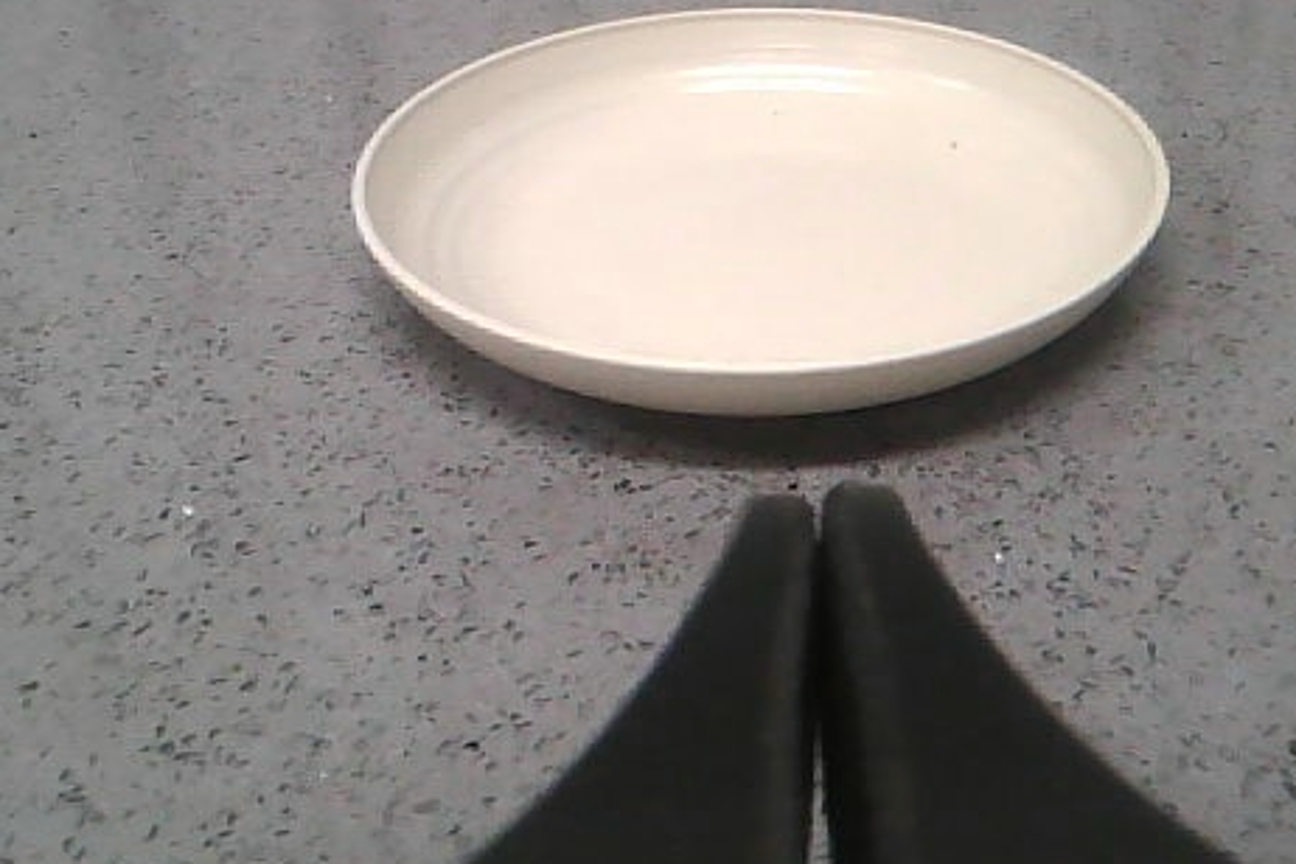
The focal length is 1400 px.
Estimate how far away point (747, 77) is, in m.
0.425
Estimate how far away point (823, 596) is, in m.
0.099
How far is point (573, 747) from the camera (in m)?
0.220
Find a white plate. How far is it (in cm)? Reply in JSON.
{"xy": [727, 211], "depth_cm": 36.4}
